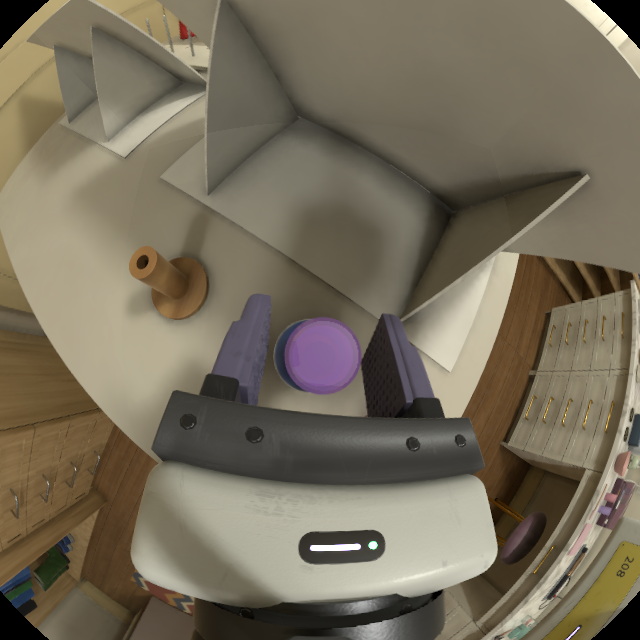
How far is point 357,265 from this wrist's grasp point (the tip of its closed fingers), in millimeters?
141

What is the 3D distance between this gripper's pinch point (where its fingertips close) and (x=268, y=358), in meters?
0.114

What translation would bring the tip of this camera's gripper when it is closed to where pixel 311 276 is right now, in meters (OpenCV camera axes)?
(-0.009, -0.049, 0.116)

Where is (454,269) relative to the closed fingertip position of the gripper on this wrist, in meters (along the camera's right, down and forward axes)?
(0.111, -0.048, 0.055)

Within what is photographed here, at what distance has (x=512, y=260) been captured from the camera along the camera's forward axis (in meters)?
0.293

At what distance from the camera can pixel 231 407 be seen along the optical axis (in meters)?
0.062

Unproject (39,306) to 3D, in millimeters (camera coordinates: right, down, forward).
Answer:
(-388, -19, 192)

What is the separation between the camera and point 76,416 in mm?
535

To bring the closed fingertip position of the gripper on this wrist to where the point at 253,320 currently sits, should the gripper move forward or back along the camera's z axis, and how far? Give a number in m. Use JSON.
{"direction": "back", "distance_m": 0.032}

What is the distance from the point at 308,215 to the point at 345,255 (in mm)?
59

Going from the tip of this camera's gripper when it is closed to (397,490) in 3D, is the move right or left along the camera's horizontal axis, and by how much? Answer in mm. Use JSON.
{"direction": "right", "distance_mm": 19}

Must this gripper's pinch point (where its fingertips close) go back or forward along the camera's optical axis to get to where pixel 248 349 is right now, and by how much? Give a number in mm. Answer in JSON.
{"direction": "back", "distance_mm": 43}

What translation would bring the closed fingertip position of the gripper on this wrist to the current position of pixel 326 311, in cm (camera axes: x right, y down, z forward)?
(0.6, -1.5, 11.3)

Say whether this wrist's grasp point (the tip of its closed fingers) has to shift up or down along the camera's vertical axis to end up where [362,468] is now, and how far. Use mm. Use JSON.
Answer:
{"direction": "down", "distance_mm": 30}

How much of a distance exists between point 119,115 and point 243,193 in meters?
0.303

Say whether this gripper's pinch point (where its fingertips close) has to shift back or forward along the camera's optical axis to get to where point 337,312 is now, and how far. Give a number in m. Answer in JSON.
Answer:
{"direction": "forward", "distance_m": 0.114}

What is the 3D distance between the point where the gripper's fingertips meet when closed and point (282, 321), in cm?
11.2

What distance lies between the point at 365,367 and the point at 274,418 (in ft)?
0.261

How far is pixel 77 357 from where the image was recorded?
0.646 feet

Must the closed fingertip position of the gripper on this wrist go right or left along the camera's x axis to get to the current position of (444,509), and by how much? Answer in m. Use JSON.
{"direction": "right", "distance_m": 0.031}
